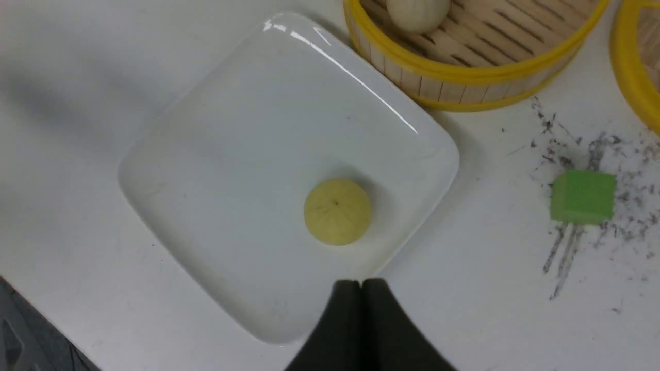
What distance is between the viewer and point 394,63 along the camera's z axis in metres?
0.38

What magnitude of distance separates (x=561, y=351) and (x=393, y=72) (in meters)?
0.26

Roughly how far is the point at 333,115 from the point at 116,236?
226mm

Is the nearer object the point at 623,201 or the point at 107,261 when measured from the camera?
the point at 623,201

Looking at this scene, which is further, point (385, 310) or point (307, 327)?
point (307, 327)

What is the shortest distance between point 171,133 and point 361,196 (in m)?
0.20

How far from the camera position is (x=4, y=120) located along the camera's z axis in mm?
473

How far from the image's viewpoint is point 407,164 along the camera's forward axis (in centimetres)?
40.5

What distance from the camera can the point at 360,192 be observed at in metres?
0.38

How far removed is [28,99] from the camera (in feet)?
1.56

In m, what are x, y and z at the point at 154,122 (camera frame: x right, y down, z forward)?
(-0.174, -0.067, 0.440)

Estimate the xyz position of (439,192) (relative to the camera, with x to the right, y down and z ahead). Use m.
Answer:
(0.081, -0.001, 0.383)

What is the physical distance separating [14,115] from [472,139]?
1.475 feet

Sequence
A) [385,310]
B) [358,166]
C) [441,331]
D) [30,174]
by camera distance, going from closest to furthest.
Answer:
[385,310], [441,331], [358,166], [30,174]

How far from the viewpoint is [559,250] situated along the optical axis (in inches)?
14.93

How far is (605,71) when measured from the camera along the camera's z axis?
0.41 metres

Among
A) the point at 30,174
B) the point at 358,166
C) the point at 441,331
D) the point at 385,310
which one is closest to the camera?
the point at 385,310

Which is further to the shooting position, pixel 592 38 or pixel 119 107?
pixel 119 107

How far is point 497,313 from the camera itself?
14.67 inches

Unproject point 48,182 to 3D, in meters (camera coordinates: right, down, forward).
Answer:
(-0.279, -0.011, 0.450)

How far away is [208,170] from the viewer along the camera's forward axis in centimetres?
42.9

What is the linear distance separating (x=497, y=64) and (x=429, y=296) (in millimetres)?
201

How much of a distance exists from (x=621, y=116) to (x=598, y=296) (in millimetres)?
154
